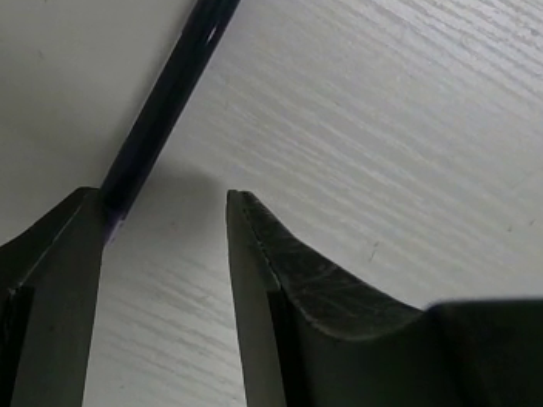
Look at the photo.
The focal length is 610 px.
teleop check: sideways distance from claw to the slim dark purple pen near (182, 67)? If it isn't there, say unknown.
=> 0.5 cm right
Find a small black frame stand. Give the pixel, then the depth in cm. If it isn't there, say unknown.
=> unknown
